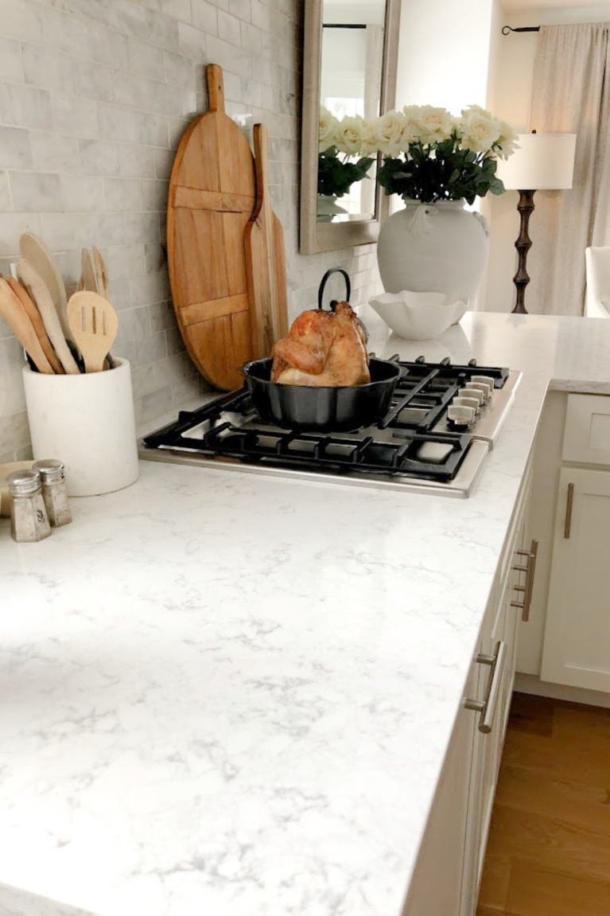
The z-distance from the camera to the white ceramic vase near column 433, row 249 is 2.90m.
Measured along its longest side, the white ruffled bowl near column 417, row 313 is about 0.21m.
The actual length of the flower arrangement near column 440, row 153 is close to 0.37m.
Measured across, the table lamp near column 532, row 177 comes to 0.31m.
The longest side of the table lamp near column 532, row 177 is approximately 0.76m.
